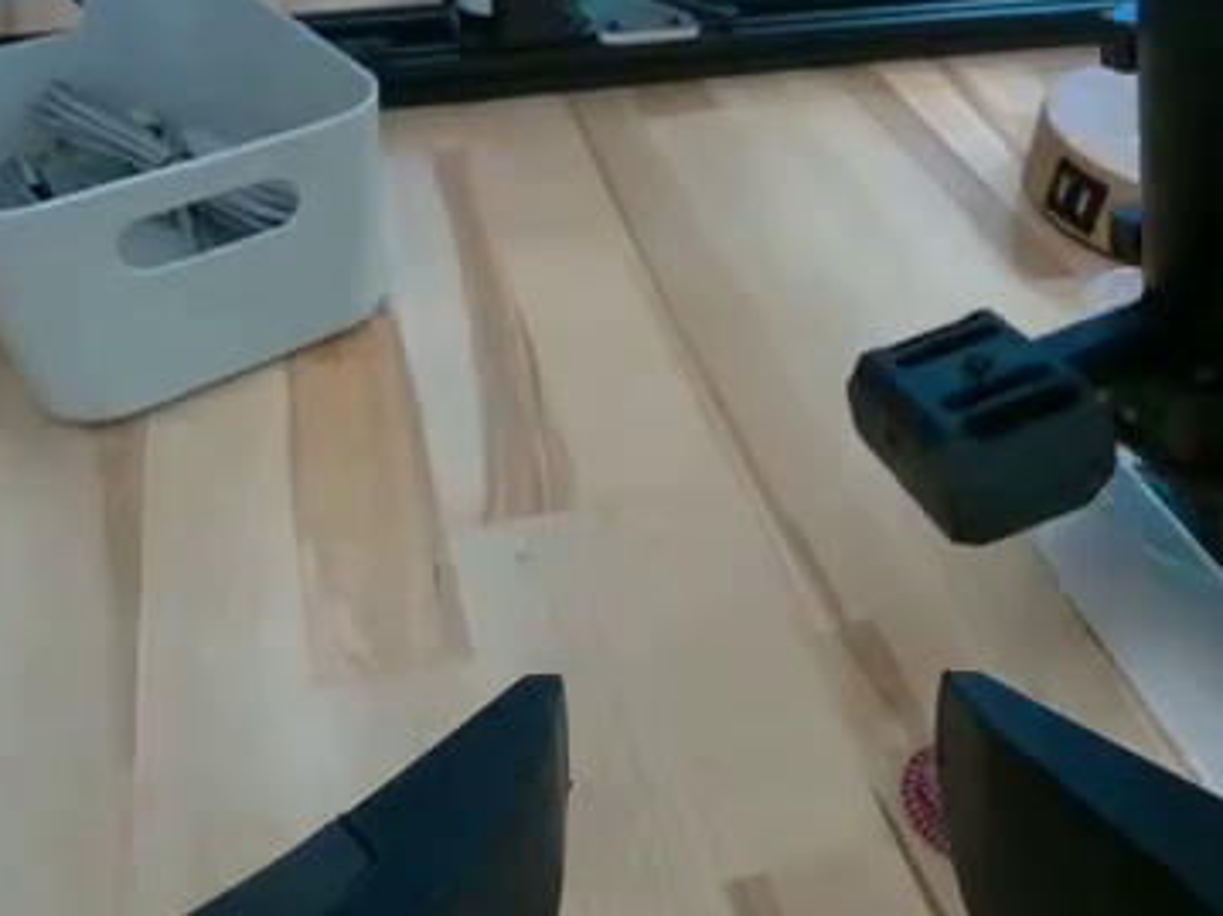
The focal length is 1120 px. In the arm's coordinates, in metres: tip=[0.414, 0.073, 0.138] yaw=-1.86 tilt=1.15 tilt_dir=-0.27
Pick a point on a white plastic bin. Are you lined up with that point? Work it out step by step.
White plastic bin: pixel (120, 332)
Going straight down, the gripper lands: below the image
Gap right in the image ≈ -0.184 m
Gap up in the image ≈ 0.224 m
Image right, in the arm's axes = (cos(yaw), sin(yaw)) = (cos(-1.86), sin(-1.86)) = (-0.285, -0.958)
Image up, in the arm's axes = (-sin(yaw), cos(yaw)) = (0.958, -0.285)
Move = gap right * image right + gap up * image up = -0.184 * (-0.285, -0.958) + 0.224 * (0.958, -0.285) = (0.267, 0.112) m
Goal = tip + move = (0.414, 0.073) + (0.267, 0.112) = (0.681, 0.185) m
Distance to move = sqrt(0.267^2 + 0.112^2) = 0.290 m
Lined up (within 0.02 m)? 0.290 >= 0.02, so no
